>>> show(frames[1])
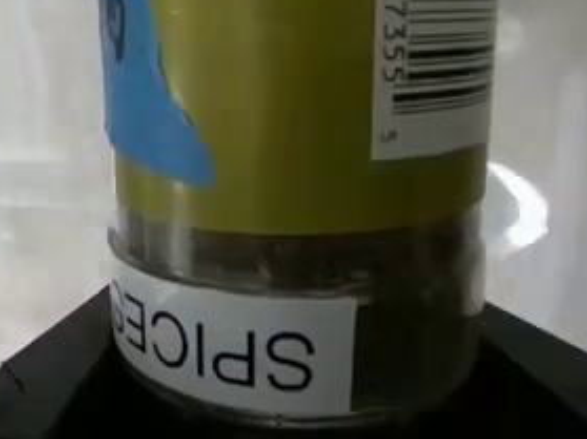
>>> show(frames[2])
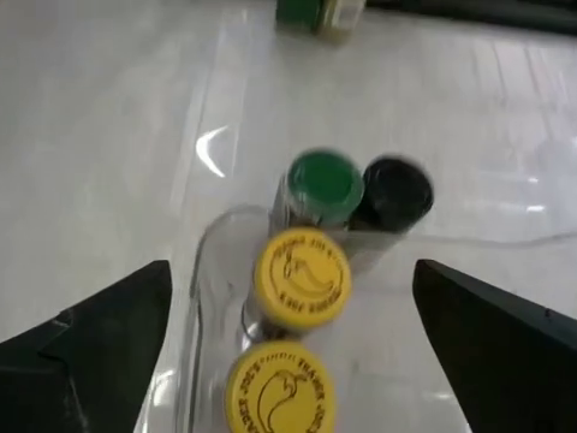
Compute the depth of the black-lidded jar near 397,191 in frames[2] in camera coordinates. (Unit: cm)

23 cm or so.

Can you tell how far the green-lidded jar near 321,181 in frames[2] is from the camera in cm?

The green-lidded jar near 321,181 in frames[2] sits about 23 cm away.

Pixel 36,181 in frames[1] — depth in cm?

That's 22 cm.

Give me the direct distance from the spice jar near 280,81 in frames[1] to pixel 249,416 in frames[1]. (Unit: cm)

It comes to 3 cm.

